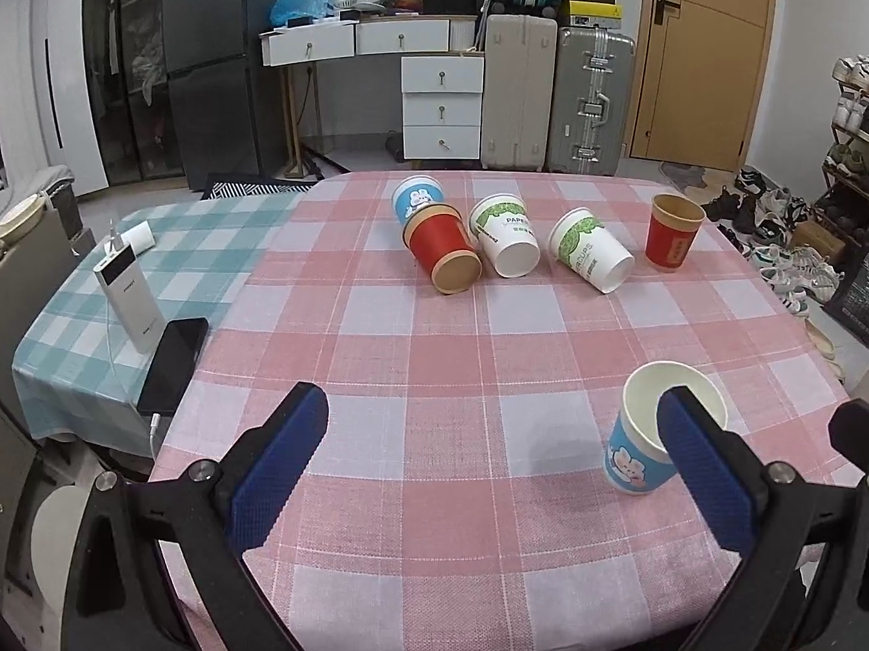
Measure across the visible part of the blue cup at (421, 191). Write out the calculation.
Physical span ≈ 6.6 cm
Edges: (394, 209), (437, 182)
Span in pixels = sqrt((437 - 394)^2 + (209 - 182)^2) = 51 px
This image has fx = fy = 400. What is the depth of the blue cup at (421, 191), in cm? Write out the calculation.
Distance from the camera = focal length * physical span / span in pixels = 400 * 6.6 / 51 = 51.8 cm
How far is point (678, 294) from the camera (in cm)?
45.1
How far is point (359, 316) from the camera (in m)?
0.392
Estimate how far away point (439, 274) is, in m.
0.404
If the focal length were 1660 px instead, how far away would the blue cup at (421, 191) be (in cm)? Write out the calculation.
Distance from the camera = focal length * physical span / span in pixels = 1660 * 6.6 / 51 = 214.8 cm
